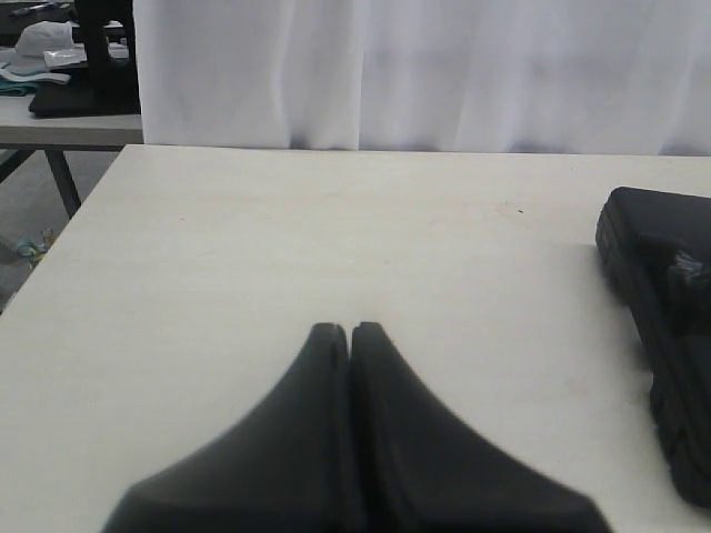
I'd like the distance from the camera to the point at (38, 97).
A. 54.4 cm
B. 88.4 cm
B
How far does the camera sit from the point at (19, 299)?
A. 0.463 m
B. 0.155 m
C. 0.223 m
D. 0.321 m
A
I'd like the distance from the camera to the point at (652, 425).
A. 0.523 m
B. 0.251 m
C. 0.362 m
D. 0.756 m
C
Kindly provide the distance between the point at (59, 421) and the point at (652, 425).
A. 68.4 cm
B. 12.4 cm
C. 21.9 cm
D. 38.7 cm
D
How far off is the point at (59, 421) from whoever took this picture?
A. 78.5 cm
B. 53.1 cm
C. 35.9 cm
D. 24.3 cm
C
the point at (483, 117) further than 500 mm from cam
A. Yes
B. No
A
